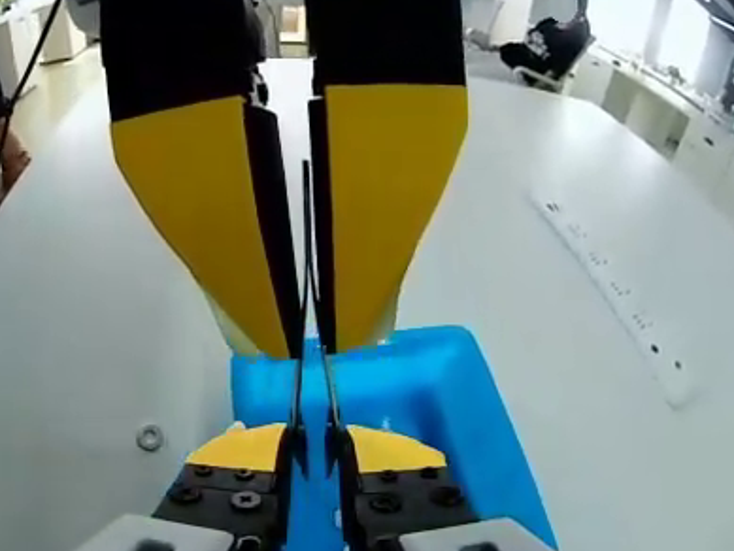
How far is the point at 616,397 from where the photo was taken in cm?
25.1

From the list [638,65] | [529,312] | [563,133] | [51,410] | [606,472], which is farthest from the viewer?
[638,65]

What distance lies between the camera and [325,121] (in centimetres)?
5.1

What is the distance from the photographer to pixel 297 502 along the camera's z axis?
0.173m

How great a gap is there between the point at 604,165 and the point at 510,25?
3.557 meters

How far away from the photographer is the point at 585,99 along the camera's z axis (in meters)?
2.592

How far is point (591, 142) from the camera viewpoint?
643mm

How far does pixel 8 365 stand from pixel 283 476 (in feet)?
0.754

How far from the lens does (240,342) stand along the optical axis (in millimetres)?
68

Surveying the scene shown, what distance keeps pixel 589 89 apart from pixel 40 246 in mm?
3382

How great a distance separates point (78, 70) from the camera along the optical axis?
2.523 m

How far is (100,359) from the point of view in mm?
202

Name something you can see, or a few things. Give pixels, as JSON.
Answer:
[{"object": "thin tweezers", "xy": [312, 282]}]

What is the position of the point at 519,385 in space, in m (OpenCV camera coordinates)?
(0.104, 0.075, 0.249)

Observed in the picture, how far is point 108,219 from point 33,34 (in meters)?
3.813

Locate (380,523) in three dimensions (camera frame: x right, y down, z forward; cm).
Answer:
(0.4, 4.7, 6.6)

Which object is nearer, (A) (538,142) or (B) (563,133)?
(A) (538,142)

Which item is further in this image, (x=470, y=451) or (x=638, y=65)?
(x=638, y=65)
